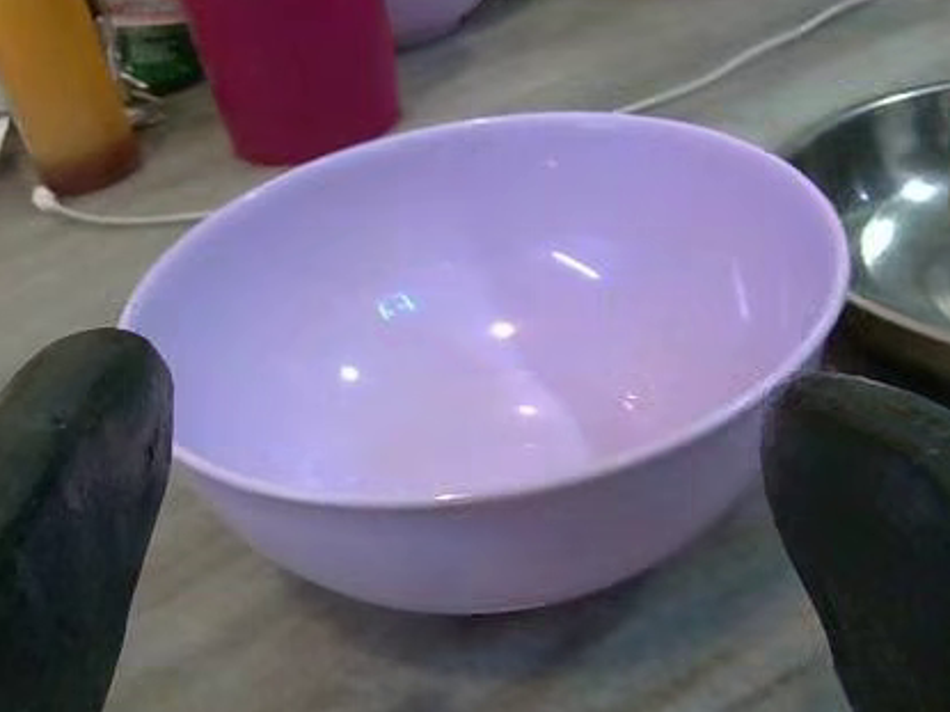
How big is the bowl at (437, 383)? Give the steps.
Physical span ≈ 12.6 cm
Opposite edges: (192, 481), (839, 223)
Apparent span = sqrt((839 - 192)^2 + (481 - 223)^2) = 697 px
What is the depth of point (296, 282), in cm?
24.1
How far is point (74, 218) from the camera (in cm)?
42.2
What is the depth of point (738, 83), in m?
0.403
